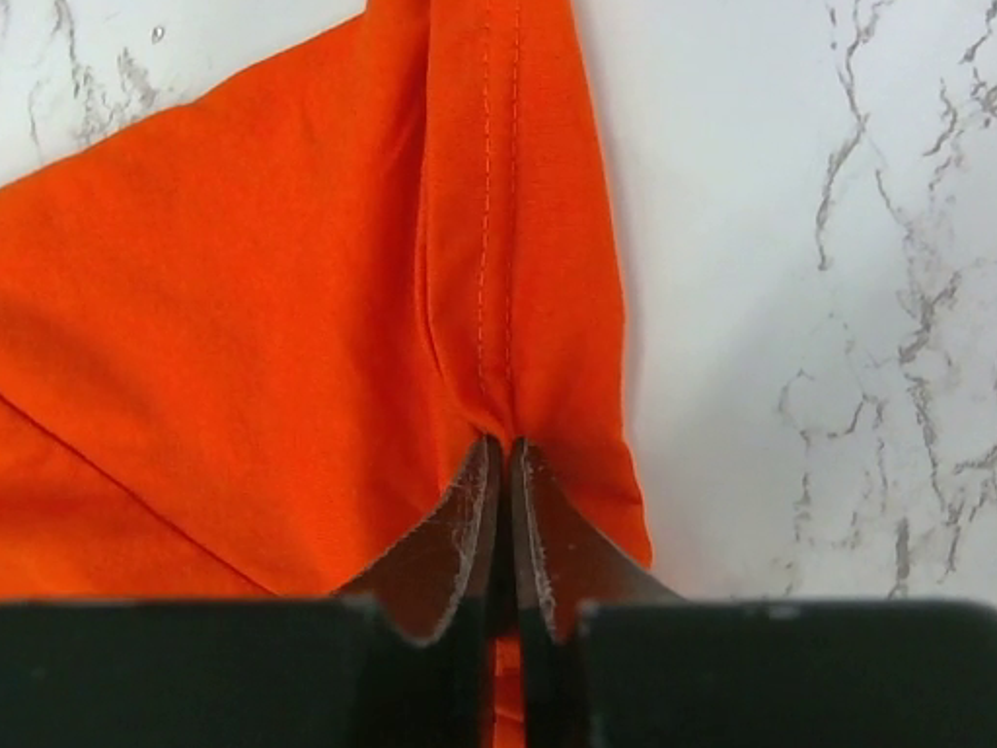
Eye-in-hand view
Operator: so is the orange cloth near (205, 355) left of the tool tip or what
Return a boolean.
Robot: true
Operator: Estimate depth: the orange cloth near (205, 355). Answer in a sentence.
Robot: The depth is 16 cm.
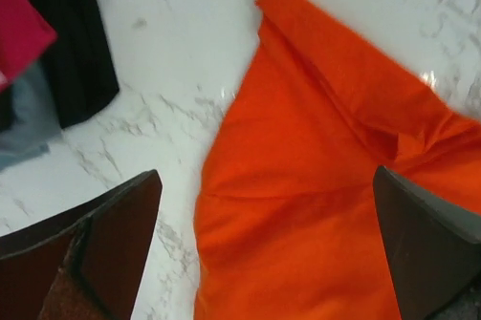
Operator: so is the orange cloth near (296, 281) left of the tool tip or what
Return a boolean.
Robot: false
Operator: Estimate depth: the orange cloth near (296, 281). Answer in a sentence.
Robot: The depth is 29 cm.
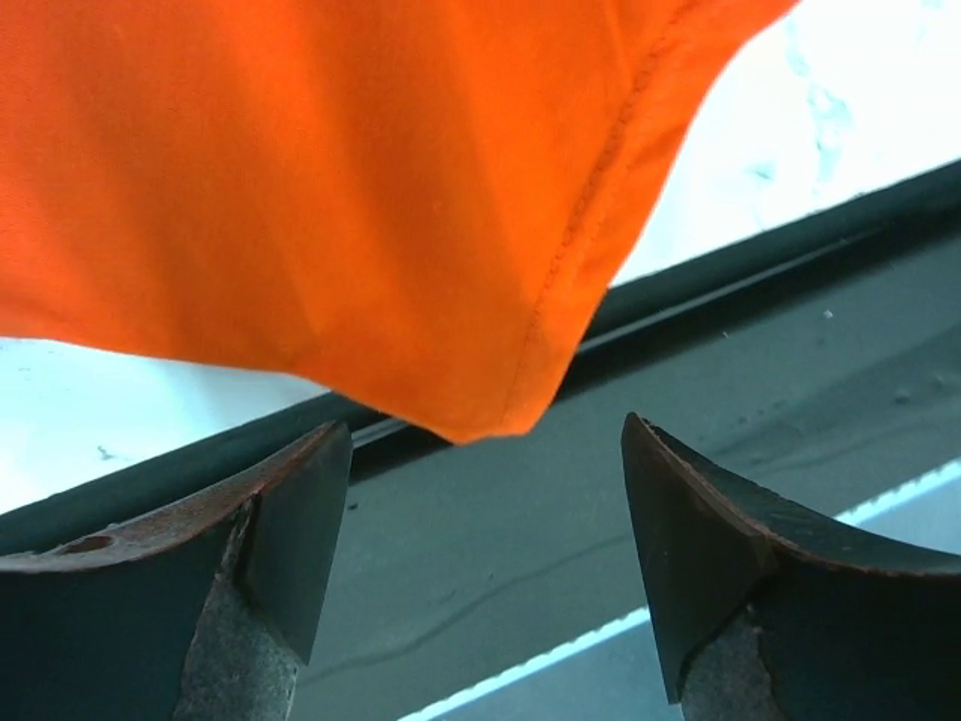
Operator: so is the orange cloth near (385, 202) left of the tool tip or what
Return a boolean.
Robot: true
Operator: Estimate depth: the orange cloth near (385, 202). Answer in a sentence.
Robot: The depth is 13 cm.
